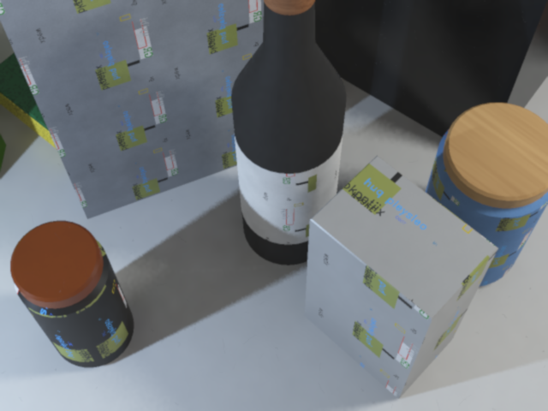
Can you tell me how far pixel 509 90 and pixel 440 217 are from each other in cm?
17.6

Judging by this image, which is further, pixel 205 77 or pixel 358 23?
pixel 358 23

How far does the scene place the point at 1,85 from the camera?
76.3 centimetres

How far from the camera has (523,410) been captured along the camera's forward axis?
0.659m

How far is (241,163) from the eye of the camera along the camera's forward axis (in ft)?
1.999

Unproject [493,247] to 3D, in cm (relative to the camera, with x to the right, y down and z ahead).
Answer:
(13.5, 2.6, 53.5)

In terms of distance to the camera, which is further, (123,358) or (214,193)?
(214,193)

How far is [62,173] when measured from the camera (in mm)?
762

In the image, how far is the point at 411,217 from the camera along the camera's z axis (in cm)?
54.6

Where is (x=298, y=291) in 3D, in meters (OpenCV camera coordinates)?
(0.020, 0.070, 0.707)

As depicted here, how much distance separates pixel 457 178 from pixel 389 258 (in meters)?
0.093

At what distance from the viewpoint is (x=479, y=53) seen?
66.0cm

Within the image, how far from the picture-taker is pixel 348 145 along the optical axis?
2.534ft

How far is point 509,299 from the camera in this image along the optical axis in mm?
701

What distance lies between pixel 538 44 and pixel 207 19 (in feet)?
0.822

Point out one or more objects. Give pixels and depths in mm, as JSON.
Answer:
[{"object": "box", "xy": [391, 274], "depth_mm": 528}]

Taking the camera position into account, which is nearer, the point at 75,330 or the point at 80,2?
the point at 80,2

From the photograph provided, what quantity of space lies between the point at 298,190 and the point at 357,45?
20.2 centimetres
